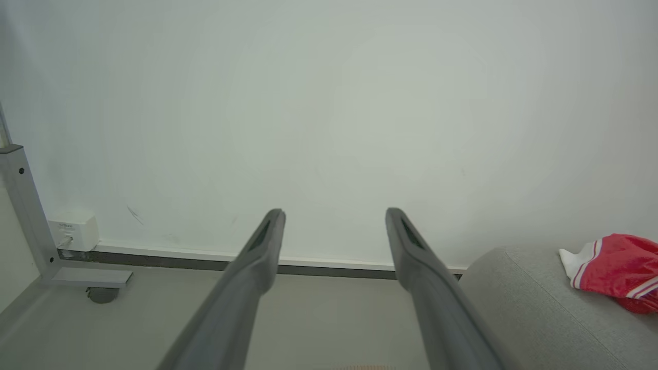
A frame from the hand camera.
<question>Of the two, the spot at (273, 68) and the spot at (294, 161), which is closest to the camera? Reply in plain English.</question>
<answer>the spot at (273, 68)</answer>
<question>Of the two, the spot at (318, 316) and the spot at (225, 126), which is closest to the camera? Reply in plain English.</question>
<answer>the spot at (225, 126)</answer>
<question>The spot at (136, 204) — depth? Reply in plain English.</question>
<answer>Roughly 63.9 centimeters.</answer>
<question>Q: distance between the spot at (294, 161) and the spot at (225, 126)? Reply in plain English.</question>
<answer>18.4 centimeters or so.</answer>
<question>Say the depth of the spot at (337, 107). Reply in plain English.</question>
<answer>Around 60.2 centimeters.</answer>
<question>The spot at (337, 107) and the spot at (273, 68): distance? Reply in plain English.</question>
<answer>Roughly 16.8 centimeters.</answer>
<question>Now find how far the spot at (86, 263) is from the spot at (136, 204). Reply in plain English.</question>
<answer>It comes to 23.1 centimeters.</answer>
